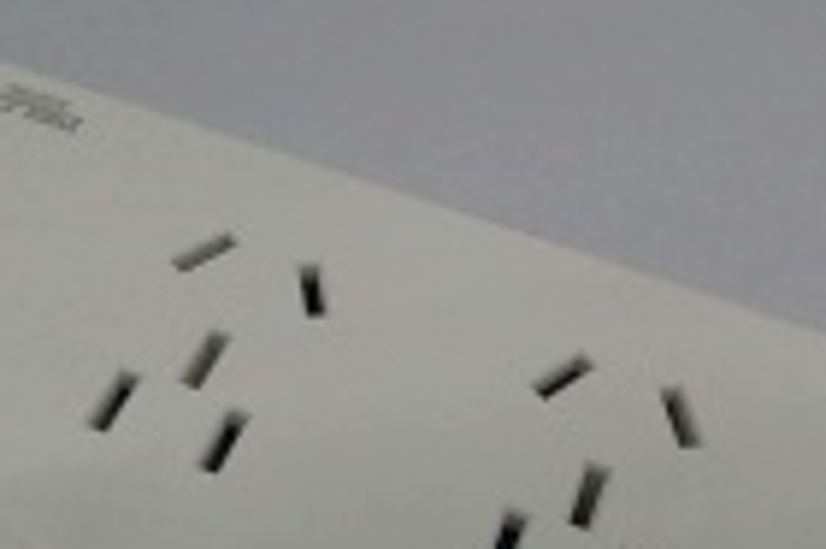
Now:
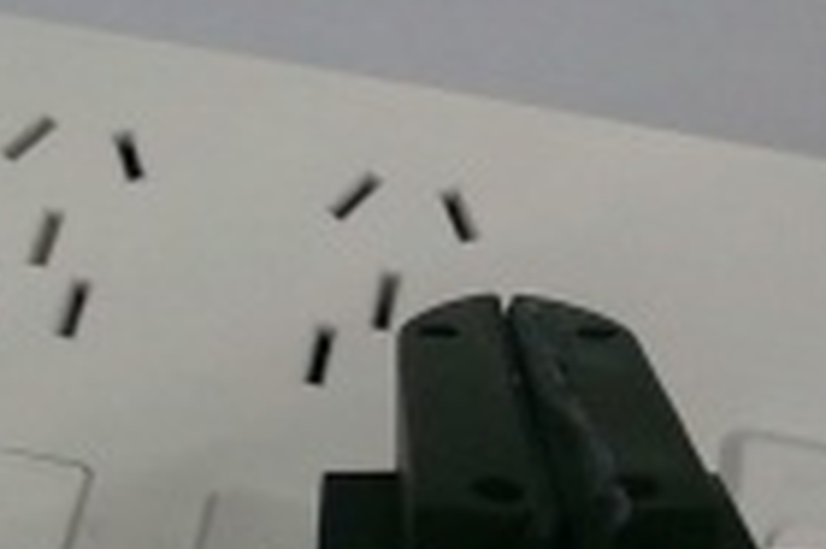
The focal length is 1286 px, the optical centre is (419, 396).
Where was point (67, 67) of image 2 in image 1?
[605, 305]
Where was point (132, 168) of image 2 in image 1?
[683, 431]
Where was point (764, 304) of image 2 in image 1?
out of view
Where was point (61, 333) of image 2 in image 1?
out of view
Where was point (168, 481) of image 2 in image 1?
out of view
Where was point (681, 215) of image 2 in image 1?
out of view
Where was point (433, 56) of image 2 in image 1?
out of view
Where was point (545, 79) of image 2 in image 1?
out of view
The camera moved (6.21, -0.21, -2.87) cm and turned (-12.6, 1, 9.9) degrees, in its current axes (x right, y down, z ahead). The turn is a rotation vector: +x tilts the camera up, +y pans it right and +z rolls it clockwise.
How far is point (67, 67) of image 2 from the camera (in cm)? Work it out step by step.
In image 1: (605, 305)
Lens distortion: small
With the camera's turn undone = (605, 305) rotated by (12.6, -1, -9.9) degrees = (545, -17)
Shift in x = 545 − 67 = 478 px
Pixels from centre = 545 − 419 = 126 px
Depth = (focal length × move right − pixels from centre × move ahead) / shift = (1286 × 6.21 − 126 × (-2.87)) / 478 = (7986.06 − (-361.62)) / 478 = 8347.68 / 478 = 17.5 cm
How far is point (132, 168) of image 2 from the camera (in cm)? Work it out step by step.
In image 1: (683, 431)
Lens distortion: small
With the camera's turn undone = (683, 431) rotated by (12.6, -1, -9.9) degrees = (643, 101)
Shift in x = 643 − 132 = 511 px
Pixels from centre = 643 − 419 = 224 px
Depth = (focal length × move right − pixels from centre × move ahead) / shift = (1286 × 6.21 − 224 × (-2.87)) / 511 = (7986.06 − (-642.88)) / 511 = 8628.94 / 511 = 16.9 cm
